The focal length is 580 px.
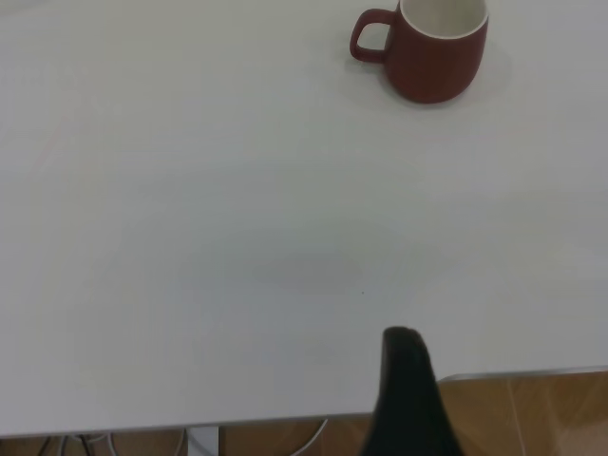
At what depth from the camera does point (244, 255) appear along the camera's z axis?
50.8cm

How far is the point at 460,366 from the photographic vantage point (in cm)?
46.6

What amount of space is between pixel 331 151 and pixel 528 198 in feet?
0.61

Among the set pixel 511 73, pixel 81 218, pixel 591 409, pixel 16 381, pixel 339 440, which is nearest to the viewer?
pixel 339 440

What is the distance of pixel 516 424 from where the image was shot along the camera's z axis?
1213 millimetres

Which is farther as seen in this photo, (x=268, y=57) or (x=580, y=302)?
(x=268, y=57)

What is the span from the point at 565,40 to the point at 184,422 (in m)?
0.53

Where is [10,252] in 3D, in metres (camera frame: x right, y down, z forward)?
(-0.259, 0.015, 0.509)

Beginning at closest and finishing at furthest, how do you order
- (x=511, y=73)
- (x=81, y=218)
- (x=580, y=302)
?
(x=580, y=302), (x=81, y=218), (x=511, y=73)

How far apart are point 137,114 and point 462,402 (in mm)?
941

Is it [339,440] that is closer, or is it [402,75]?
[339,440]

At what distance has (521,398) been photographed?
123.7cm

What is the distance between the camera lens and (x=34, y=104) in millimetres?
580

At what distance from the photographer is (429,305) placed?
0.49m

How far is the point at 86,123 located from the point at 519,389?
1.04 meters

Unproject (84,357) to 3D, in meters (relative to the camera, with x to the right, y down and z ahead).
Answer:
(-0.180, 0.098, 0.468)

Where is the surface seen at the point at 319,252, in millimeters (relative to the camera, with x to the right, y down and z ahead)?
(8, 15, 510)

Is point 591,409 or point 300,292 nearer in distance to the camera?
point 300,292

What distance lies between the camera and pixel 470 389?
1241 millimetres

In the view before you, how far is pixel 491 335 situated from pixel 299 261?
0.558ft

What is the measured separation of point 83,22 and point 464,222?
0.45 m

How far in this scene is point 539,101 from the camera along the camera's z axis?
0.58m

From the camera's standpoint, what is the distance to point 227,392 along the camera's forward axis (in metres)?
0.46
